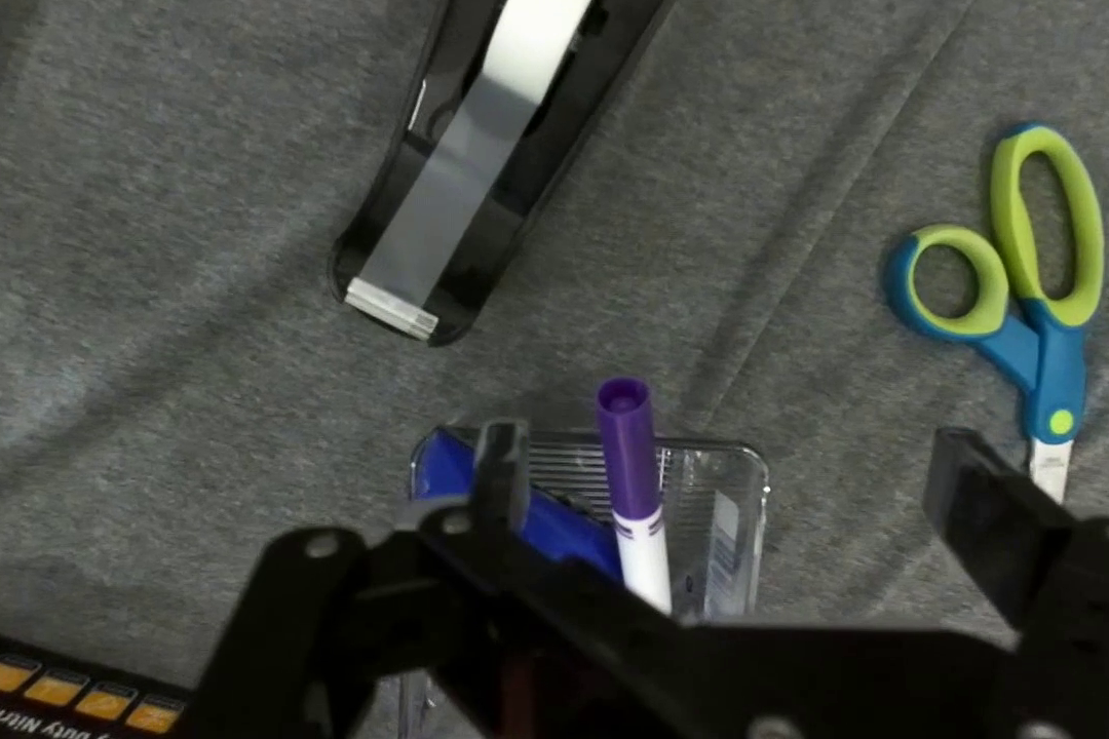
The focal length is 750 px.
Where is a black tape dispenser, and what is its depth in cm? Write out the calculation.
Pixel: (528, 60)
Endpoints: (408, 90), (556, 181)
Apparent span = √((556 - 408)² + (181 - 90)²) = 174 px
Real span ≈ 5.0 cm
Depth = focal length · real span / apparent span = 750 · 5.0 / 174 = 21.6 cm
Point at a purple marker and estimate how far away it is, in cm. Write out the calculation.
Pixel: (623, 393)
Endpoints: (611, 500), (661, 494)
Apparent span = √((661 - 611)² + (500 - 494)²) = 50 px
Real span ≈ 1.3 cm
Depth = focal length · real span / apparent span = 750 · 1.3 / 50 = 19.5 cm
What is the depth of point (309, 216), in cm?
26.4
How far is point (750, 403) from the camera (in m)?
0.291
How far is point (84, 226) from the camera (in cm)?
25.7
